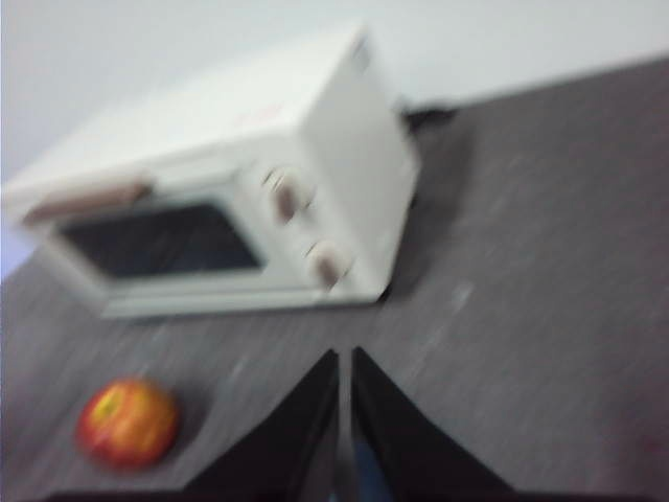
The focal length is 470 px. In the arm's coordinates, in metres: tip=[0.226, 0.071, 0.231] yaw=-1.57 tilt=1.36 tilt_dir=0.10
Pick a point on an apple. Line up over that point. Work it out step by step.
Apple: at (128, 420)
Going straight down, the gripper lands: below the image
Offset right in the image ≈ -0.244 m
Offset up in the image ≈ 0.142 m
Image right, in the arm's axes = (cos(yaw), sin(yaw)) = (cos(-1.57), sin(-1.57)) = (0.001, -1.000)
Image up, in the arm's axes = (-sin(yaw), cos(yaw)) = (1.000, 0.001)
Move = offset right * image right + offset up * image up = -0.244 * (0.001, -1.000) + 0.142 * (1.000, 0.001) = (0.142, 0.244) m
Target = tip + move = (0.226, 0.071) + (0.142, 0.244) = (0.368, 0.315) m
Distance to move = sqrt(0.142^2 + 0.244^2) = 0.282 m
Lined up already (within 0.02 m)? 0.282 >= 0.02, so no
